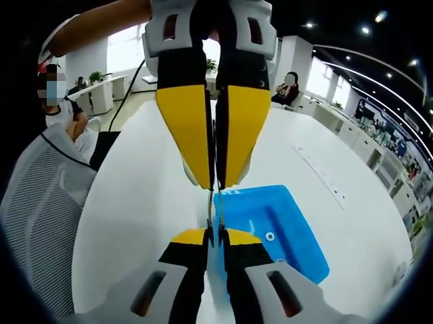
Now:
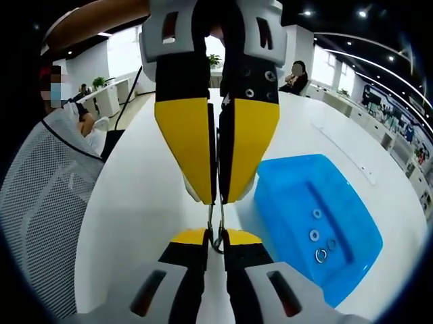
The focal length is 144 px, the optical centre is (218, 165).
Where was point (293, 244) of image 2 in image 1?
hidden
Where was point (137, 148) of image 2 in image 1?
[125, 163]
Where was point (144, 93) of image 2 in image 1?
[139, 91]
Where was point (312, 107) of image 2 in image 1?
[297, 124]
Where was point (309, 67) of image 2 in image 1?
[304, 79]
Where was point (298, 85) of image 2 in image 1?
[290, 96]
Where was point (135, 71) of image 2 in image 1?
[134, 67]
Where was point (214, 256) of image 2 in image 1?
hidden
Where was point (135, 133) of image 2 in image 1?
[124, 146]
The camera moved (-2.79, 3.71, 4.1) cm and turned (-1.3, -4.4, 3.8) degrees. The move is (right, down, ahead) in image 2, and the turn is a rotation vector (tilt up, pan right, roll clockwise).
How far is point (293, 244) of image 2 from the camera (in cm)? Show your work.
Same point in image 1: hidden, so can't triangulate
Estimated depth ≈ 9.3 cm
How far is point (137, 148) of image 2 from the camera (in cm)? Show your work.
Same point in image 1: (125, 163)
Lens distortion: too large to triangulate
Estimated depth ≈ 25.9 cm
